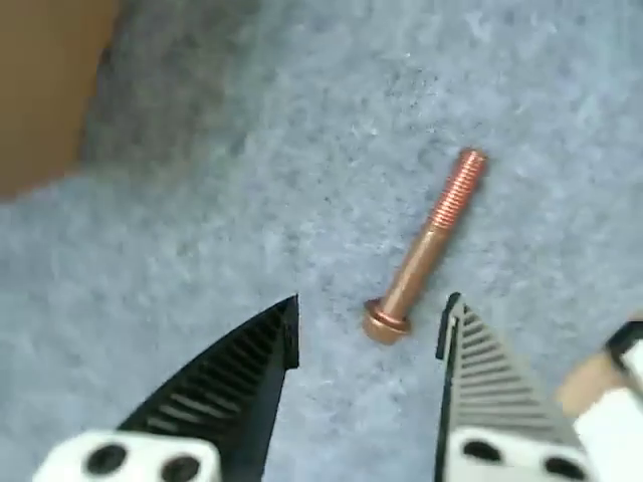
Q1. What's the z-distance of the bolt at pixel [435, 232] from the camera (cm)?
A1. roughly 15.8 cm

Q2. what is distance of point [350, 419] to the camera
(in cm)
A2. roughly 19.9 cm

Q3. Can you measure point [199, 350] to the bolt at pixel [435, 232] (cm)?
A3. roughly 10.4 cm

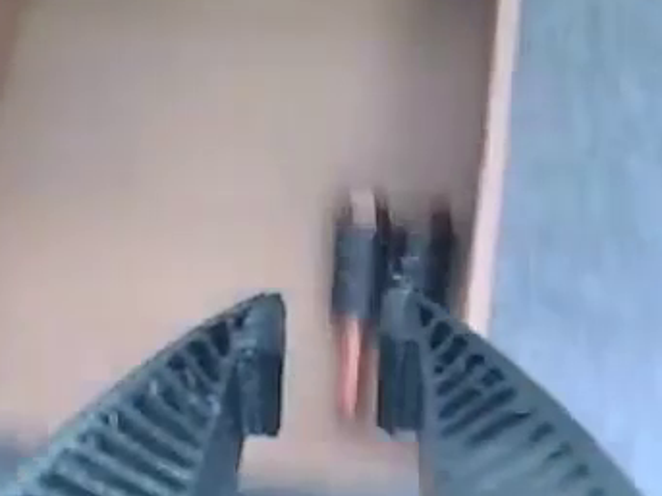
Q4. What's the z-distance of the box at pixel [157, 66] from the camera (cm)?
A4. roughly 31.8 cm

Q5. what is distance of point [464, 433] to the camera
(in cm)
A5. roughly 9.7 cm

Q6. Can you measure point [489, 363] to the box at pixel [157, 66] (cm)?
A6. roughly 24.0 cm

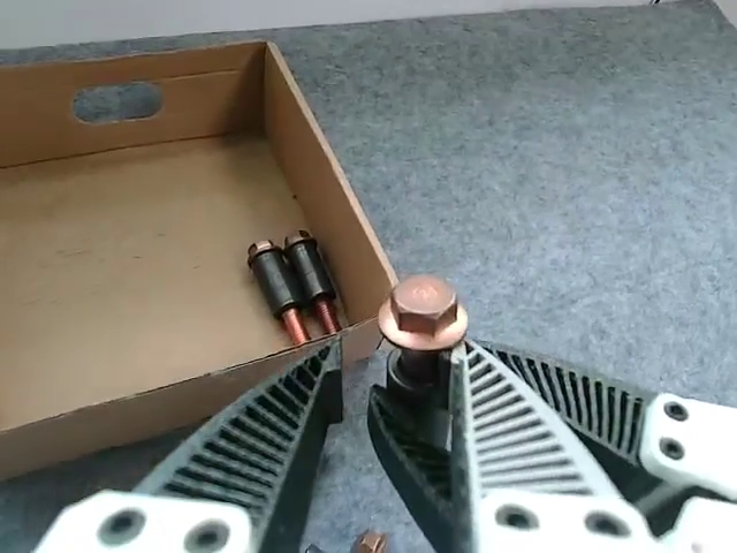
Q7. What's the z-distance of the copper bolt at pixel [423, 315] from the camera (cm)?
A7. roughly 11.4 cm

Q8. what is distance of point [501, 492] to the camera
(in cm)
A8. roughly 7.6 cm

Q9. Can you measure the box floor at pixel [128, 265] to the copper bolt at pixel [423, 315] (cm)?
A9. roughly 22.6 cm

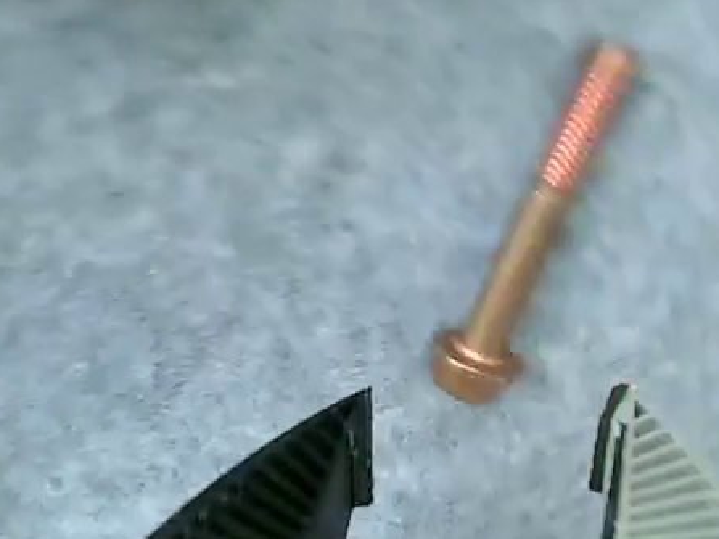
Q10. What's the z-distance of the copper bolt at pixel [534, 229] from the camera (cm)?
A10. roughly 14.3 cm

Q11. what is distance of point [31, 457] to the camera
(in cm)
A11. roughly 17.0 cm

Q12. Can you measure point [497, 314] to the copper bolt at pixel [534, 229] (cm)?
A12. roughly 2.0 cm

